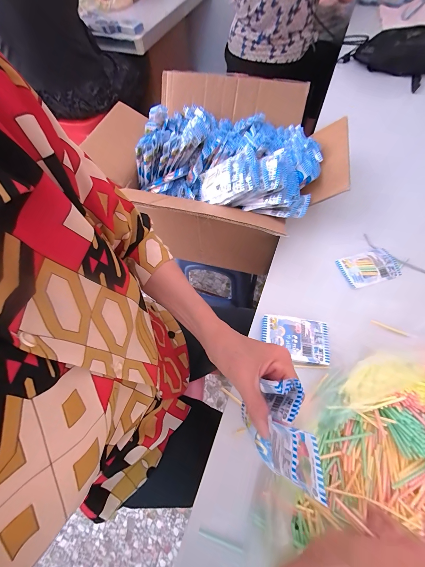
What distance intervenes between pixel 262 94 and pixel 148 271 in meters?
0.64

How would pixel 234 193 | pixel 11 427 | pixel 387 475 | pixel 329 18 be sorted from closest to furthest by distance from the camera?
1. pixel 11 427
2. pixel 387 475
3. pixel 234 193
4. pixel 329 18

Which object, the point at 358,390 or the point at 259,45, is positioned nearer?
the point at 358,390

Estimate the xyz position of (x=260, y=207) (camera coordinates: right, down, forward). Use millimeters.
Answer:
(99, -157, 493)

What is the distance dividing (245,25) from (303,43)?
0.858 ft

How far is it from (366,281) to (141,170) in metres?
0.57

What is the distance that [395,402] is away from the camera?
32.4 cm

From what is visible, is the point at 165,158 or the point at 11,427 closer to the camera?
the point at 11,427

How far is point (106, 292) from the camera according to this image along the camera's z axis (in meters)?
0.25

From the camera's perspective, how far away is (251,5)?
954 mm

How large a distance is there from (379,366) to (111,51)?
149.4 centimetres

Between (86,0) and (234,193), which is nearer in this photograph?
(234,193)

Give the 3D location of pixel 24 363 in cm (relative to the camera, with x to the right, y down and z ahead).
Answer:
(-13.9, 5.9, 17.7)

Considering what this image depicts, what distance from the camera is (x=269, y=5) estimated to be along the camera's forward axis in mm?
919

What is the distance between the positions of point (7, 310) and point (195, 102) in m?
0.73

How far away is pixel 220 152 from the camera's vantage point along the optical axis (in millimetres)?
530

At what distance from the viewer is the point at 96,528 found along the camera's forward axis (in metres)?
0.85

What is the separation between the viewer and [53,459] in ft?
0.63

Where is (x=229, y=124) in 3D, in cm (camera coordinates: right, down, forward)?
(4.6, -41.6, 62.8)

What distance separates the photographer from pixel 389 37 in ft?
2.53

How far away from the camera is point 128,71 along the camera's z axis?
1085 millimetres

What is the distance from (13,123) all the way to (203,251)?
0.55m

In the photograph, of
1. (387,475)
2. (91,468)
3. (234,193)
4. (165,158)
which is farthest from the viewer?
(165,158)
